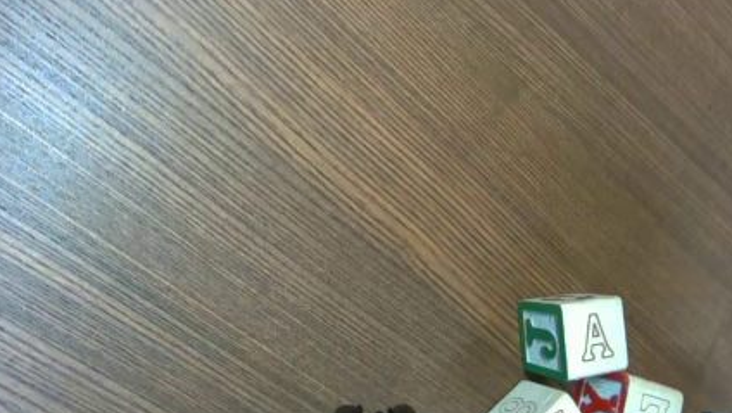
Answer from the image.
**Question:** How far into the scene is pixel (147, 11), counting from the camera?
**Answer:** 204 mm

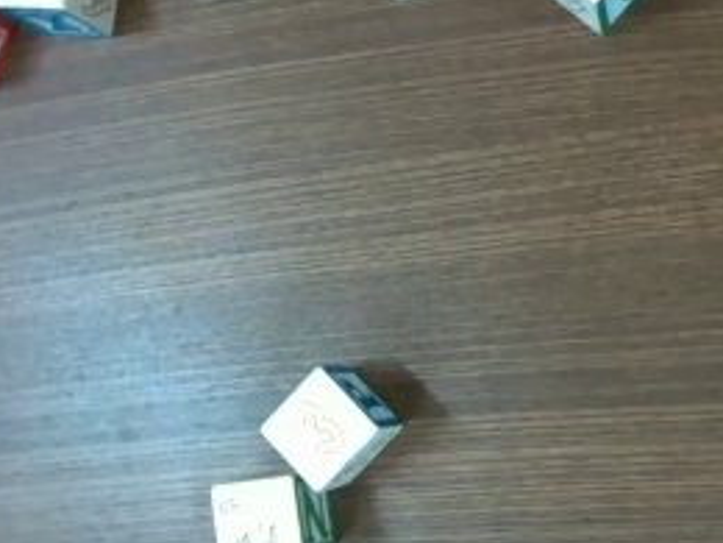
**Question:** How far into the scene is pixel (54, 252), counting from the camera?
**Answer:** 373 mm

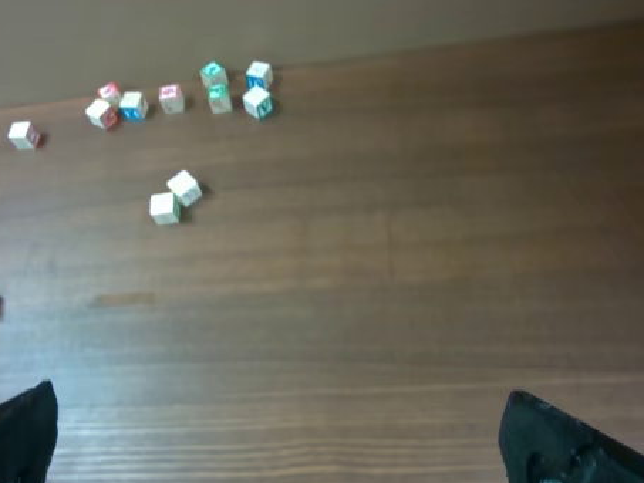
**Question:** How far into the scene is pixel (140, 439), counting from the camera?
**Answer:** 472 mm

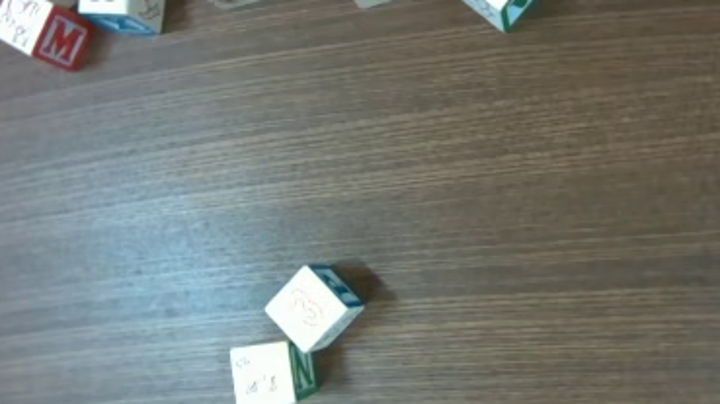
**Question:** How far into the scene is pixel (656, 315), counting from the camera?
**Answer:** 276 mm

